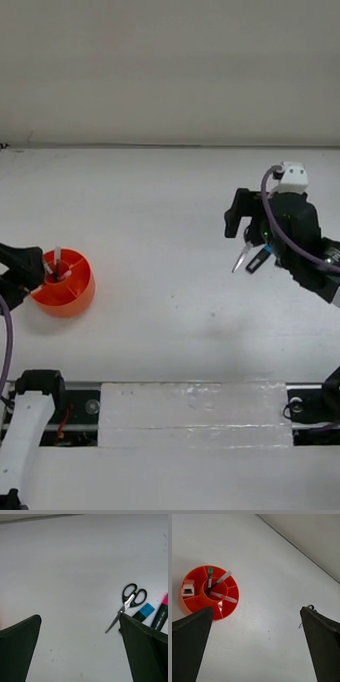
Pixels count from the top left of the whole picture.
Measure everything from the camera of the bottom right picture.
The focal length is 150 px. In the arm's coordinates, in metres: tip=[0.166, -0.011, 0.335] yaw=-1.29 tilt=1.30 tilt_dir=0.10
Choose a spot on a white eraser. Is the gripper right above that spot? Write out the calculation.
White eraser: pixel (188, 587)
Going straight down, the gripper lands at: (194, 634)
Gap right in the image: about -0.045 m
Gap up in the image: about 0.098 m
Image right, in the arm's axes = (cos(yaw), sin(yaw)) = (cos(-1.29), sin(-1.29)) = (0.277, -0.961)
Image up, in the arm's axes = (-sin(yaw), cos(yaw)) = (0.961, 0.277)
Move = gap right * image right + gap up * image up = -0.045 * (0.277, -0.961) + 0.098 * (0.961, 0.277) = (0.082, 0.070) m
New position = tip + move = (0.166, -0.011) + (0.082, 0.070) = (0.248, 0.059) m
Length of the move = sqrt(0.082^2 + 0.070^2) = 0.108 m
Lined up (within 0.02 m)? 0.108 >= 0.02, so no
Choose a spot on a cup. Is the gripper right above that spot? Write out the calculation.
Cup: pixel (197, 604)
Going straight down, the gripper lands at: (194, 634)
Gap right in the image: about -0.016 m (as if seen from straight overhead; perspective puts the point's pixel right of the landing spot)
Gap up in the image: about 0.063 m
Image right, in the arm's axes = (cos(yaw), sin(yaw)) = (cos(-1.29), sin(-1.29)) = (0.277, -0.961)
Image up, in the arm's axes = (-sin(yaw), cos(yaw)) = (0.961, 0.277)
Move = gap right * image right + gap up * image up = -0.016 * (0.277, -0.961) + 0.063 * (0.961, 0.277) = (0.056, 0.033) m
New position = tip + move = (0.166, -0.011) + (0.056, 0.033) = (0.222, 0.022) m
Length of the move = sqrt(0.056^2 + 0.033^2) = 0.065 m
Lined up (within 0.02 m)? 0.065 >= 0.02, so no
